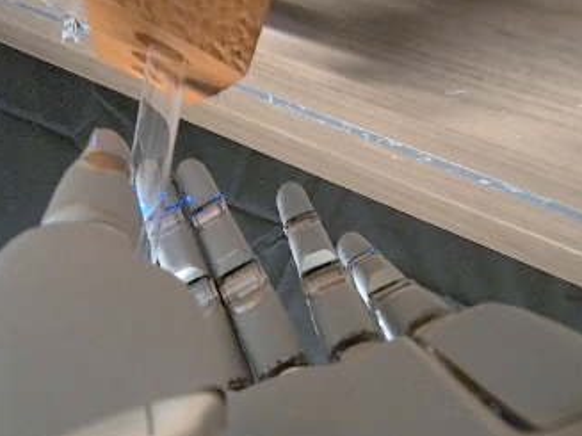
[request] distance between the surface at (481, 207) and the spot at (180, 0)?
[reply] 11.5 inches
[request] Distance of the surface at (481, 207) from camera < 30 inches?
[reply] yes
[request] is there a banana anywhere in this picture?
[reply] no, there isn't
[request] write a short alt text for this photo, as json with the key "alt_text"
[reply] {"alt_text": "a grey robotic hand with a clear tube by its thumb and an orange object above, next to a wooden surface"}
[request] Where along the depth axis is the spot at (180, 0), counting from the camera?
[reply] 4.7 inches
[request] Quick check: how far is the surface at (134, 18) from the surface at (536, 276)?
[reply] 20.7 inches
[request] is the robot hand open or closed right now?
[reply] partly open, fingers extended
